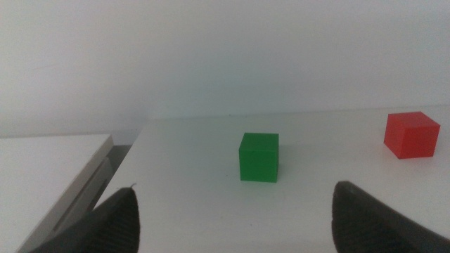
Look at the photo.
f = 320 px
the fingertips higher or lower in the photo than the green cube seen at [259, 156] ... lower
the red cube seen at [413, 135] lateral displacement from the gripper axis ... right by 0.265 m
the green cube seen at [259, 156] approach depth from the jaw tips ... 0.286 m
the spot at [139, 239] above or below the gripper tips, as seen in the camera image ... below
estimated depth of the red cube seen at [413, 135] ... 0.457 m
